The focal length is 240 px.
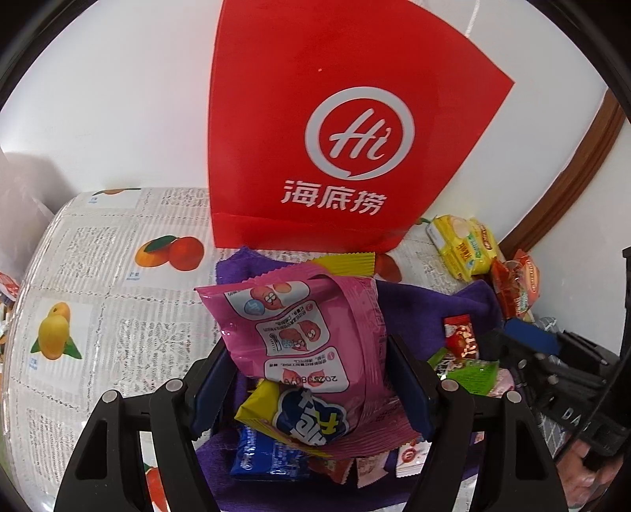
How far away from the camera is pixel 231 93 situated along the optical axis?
0.384ft

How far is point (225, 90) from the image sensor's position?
0.114 metres

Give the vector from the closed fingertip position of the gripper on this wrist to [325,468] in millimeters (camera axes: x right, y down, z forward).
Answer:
(11, 109, 4)

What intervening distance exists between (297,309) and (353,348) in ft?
0.088

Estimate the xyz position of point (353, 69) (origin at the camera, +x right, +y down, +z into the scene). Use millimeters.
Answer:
(27, -127, 109)

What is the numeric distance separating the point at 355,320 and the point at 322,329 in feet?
0.044

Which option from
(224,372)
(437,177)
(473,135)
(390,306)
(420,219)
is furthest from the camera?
(420,219)

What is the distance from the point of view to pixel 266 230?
0.776ft

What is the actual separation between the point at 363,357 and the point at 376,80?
0.162 metres

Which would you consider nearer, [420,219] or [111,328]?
[111,328]

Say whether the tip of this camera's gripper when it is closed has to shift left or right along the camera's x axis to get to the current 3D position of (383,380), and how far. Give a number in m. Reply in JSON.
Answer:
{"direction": "right", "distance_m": 0.031}

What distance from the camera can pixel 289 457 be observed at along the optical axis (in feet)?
0.407

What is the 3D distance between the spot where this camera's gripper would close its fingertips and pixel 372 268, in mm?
54

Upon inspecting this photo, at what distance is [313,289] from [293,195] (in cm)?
13.2

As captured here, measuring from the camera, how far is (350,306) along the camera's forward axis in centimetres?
9.3

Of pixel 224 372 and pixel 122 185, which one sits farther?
pixel 122 185

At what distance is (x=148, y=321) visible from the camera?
0.602 feet

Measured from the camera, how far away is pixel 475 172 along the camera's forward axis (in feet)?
1.064

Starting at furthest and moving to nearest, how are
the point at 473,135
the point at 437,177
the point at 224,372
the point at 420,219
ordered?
the point at 420,219 > the point at 437,177 > the point at 473,135 > the point at 224,372

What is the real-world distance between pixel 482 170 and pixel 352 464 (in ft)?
1.514

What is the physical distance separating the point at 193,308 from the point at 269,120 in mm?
172

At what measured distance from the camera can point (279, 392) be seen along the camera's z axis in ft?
0.291

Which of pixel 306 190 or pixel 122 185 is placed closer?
pixel 306 190

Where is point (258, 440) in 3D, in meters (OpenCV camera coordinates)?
(-0.034, 0.108, 0.127)

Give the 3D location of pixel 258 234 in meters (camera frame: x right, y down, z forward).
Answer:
(-0.054, -0.039, 0.241)

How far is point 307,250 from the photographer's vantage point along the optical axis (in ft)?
0.899

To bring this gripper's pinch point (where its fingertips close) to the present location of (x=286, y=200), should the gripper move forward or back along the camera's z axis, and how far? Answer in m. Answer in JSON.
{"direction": "forward", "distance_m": 0.075}
